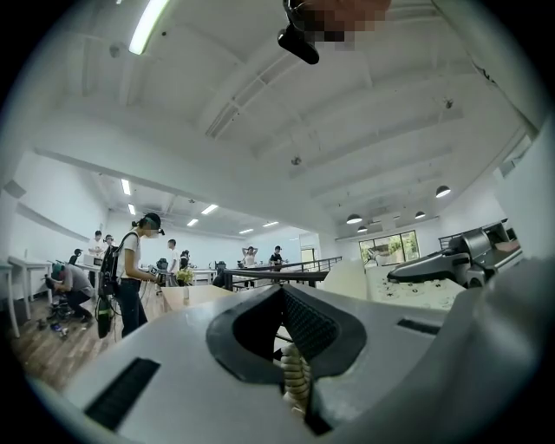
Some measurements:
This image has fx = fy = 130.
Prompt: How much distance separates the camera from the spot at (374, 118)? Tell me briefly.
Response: It's about 215 cm away.

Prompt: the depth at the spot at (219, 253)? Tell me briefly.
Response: I'd say 650 cm.

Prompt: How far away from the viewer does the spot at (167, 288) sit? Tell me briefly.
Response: It's 140 cm away.

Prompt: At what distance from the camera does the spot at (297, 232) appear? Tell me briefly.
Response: Approximately 627 cm.

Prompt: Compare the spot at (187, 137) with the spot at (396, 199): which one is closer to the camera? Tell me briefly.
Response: The spot at (187, 137) sits closer.

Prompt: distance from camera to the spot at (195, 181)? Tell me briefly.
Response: Its depth is about 192 cm.

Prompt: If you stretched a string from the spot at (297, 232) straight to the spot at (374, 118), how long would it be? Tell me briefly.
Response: Just about 524 cm.

